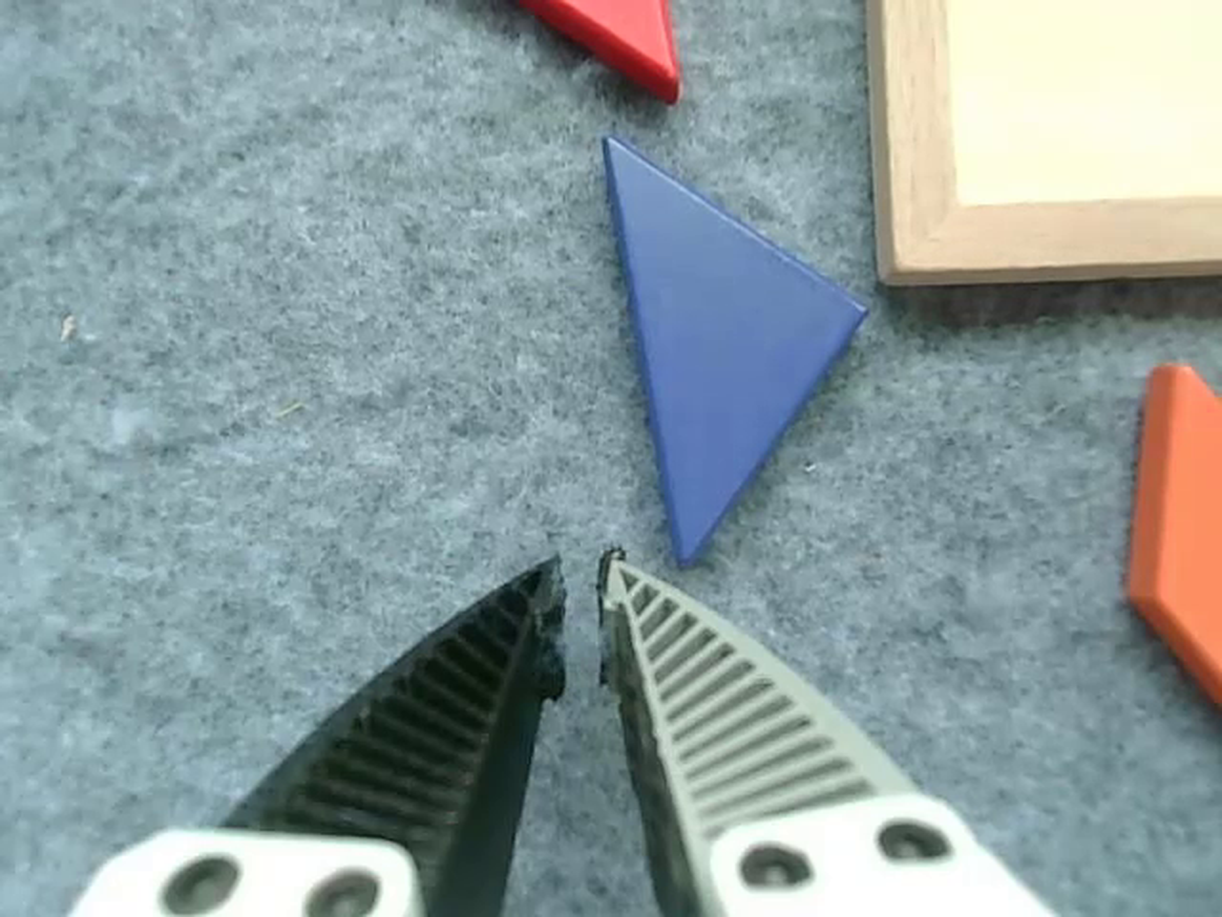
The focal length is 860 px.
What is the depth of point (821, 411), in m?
0.134
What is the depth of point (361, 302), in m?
0.138
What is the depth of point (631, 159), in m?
0.128
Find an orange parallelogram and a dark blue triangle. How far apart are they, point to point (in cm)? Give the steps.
Orange parallelogram: pixel (1182, 526), depth: about 12.1 cm
Dark blue triangle: pixel (716, 352), depth: about 12.6 cm
Difference across the image: about 6.9 cm
Depth difference = 12.6 - 12.1 = 0.5 cm
Distance = sqrt(difference across the image^2 + depth difference^2) = sqrt(6.9^2 + 0.5^2) = 6.9 cm
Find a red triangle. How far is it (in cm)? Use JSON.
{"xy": [611, 29], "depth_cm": 13.0}
